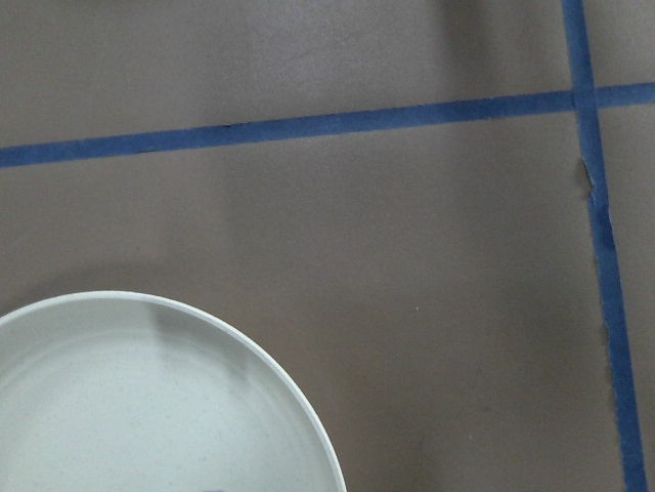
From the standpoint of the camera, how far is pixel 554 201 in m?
0.212

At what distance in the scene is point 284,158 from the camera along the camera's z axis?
215mm

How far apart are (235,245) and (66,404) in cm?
10.4

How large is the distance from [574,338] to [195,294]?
0.555ft

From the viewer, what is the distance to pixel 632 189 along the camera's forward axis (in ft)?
0.694

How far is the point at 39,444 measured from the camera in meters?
0.210

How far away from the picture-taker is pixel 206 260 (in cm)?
21.3

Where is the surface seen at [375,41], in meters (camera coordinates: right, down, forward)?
(0.021, -0.093, 0.218)

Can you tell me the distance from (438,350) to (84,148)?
0.185 metres

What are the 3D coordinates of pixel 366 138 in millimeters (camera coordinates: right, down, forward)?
(17, -48, 215)

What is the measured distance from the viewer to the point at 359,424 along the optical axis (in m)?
0.208

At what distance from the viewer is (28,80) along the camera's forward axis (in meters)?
0.219

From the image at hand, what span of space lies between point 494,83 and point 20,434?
0.868 ft

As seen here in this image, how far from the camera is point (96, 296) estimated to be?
7.98 inches

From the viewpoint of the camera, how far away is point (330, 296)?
211 millimetres

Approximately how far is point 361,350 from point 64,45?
196mm

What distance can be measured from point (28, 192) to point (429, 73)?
19.2cm

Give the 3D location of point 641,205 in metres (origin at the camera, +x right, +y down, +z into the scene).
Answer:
(0.140, -0.017, 0.211)
